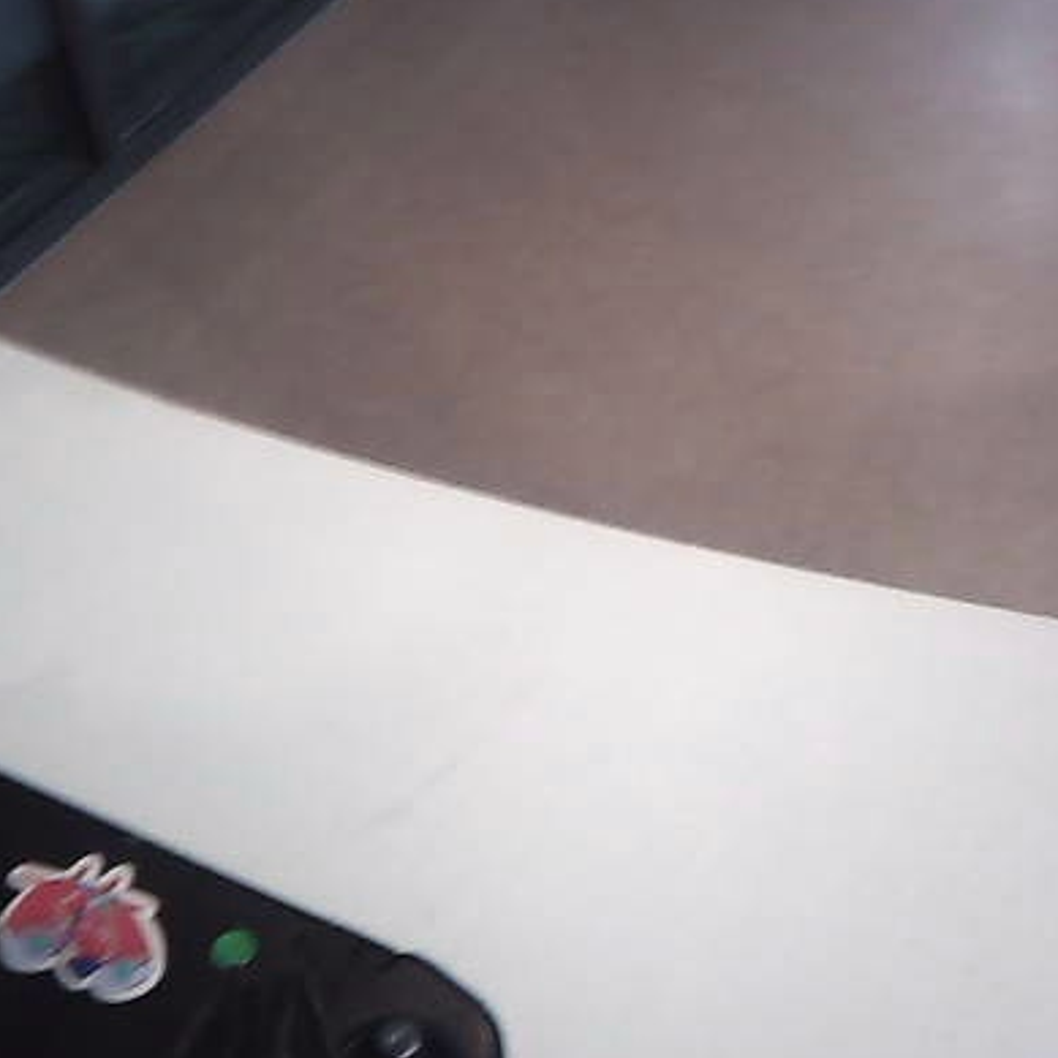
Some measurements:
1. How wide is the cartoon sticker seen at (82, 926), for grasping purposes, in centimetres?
4.2 centimetres, roughly.
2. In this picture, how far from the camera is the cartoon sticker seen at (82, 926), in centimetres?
Estimated at 30.9 centimetres.
